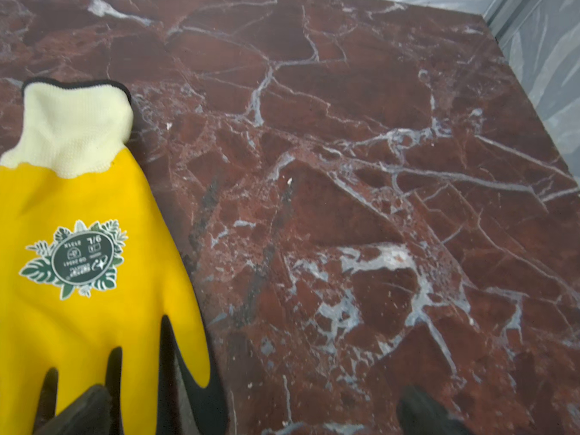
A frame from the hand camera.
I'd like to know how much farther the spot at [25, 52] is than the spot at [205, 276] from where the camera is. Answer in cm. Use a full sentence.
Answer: The additional distance from the camera to the spot at [25, 52], beyond the spot at [205, 276], is 6.0 cm.
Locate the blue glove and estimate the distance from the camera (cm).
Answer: I don't see the blue glove anywhere in the frame.
